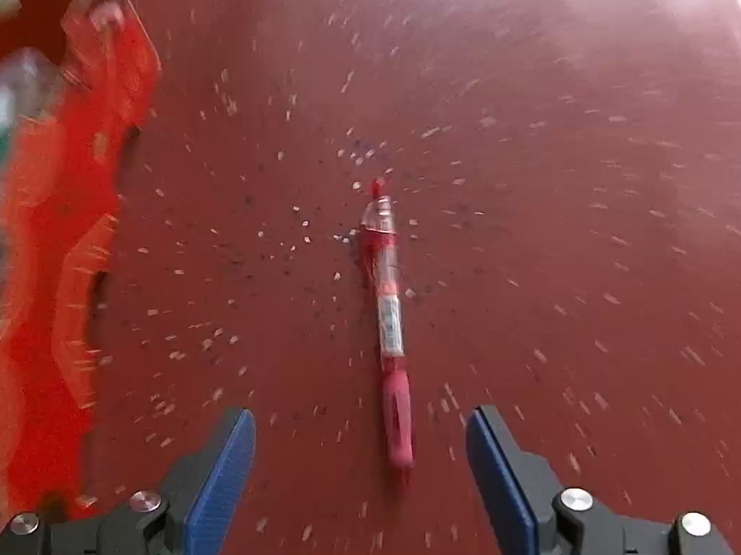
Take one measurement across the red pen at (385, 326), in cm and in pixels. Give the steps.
Actual span ≈ 11.6 cm
Edge pixels: (373, 182), (397, 469)
Apparent span = √((397 − 373)² + (469 − 182)²) = 288 px
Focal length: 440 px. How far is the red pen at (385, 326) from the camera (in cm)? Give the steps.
Distance = focal length × actual span / apparent span = 440 × 11.6 / 288 = 17.7 cm
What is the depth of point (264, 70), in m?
0.180
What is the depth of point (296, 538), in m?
0.159
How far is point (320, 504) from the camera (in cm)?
16.1
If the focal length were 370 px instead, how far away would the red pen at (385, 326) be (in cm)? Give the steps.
Distance = focal length × actual span / apparent span = 370 × 11.6 / 288 = 14.9 cm
